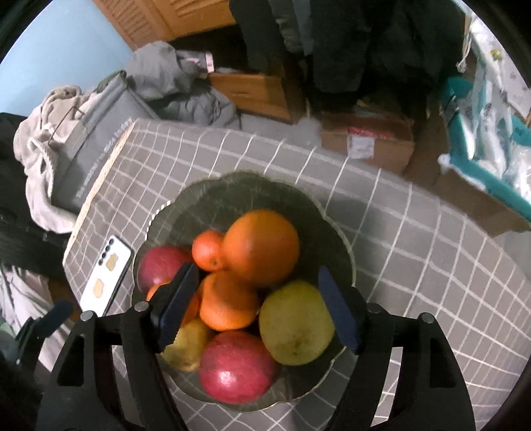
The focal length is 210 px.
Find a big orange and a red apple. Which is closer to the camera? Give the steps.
Big orange: at (261, 247), depth ≈ 15.9 cm
Red apple: at (237, 363), depth ≈ 12.4 cm
Comparison: 12.4 < 15.9
Closer: red apple
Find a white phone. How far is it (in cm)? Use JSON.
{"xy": [104, 276], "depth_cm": 26.5}
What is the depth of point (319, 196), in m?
0.21
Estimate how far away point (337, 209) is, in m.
0.20
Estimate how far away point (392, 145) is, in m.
0.43
